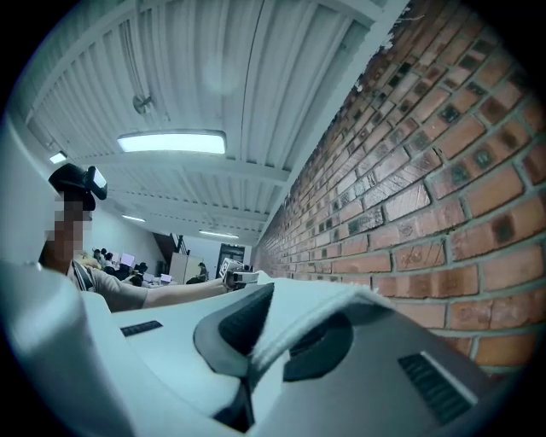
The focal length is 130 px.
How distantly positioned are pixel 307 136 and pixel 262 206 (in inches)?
64.71

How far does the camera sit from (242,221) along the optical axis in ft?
11.224

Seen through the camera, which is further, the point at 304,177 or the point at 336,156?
the point at 304,177

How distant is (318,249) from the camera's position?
22.70 inches

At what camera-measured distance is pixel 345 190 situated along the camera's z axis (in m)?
0.450

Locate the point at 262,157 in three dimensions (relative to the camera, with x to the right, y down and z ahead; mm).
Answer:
(-168, -762, 1446)

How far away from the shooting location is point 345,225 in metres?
0.423

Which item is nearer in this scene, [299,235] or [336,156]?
[336,156]

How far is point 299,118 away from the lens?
0.966 metres

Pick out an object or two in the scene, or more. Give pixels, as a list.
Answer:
- cloth (316,316)

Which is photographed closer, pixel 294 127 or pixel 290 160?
pixel 294 127

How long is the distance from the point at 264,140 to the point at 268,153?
0.175m

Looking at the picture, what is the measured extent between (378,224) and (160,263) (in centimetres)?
790.6

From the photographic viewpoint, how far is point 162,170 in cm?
159.7

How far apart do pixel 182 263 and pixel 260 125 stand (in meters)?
6.431

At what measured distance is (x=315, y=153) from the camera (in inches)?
30.30

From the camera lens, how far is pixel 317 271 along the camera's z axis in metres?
0.548

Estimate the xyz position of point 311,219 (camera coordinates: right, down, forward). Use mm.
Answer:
(196, -7, 701)
